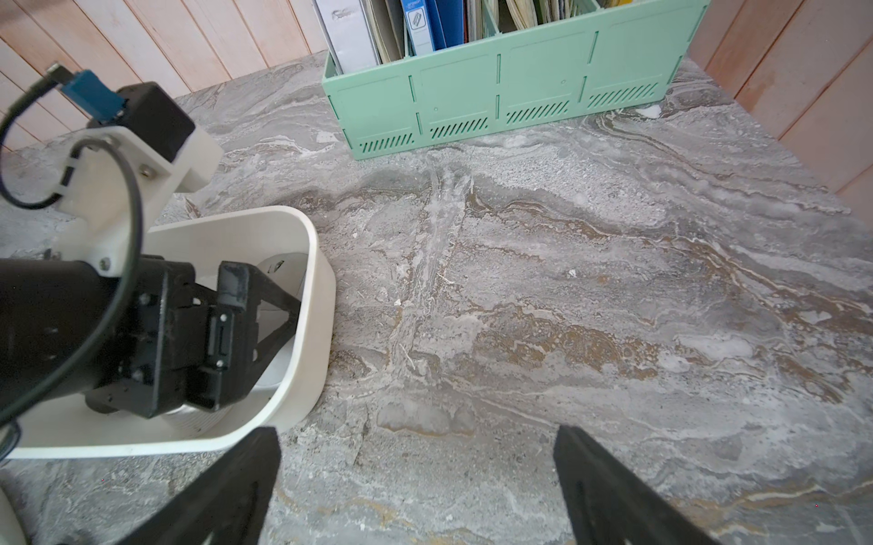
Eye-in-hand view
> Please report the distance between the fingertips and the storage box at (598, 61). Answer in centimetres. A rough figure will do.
approximately 33 cm
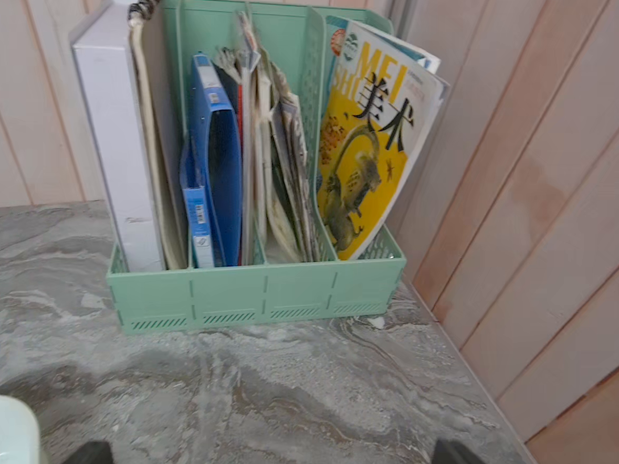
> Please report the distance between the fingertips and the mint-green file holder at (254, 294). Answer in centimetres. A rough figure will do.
approximately 30 cm
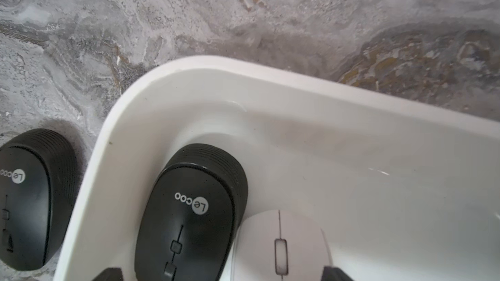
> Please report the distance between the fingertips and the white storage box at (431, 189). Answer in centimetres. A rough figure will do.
approximately 14 cm
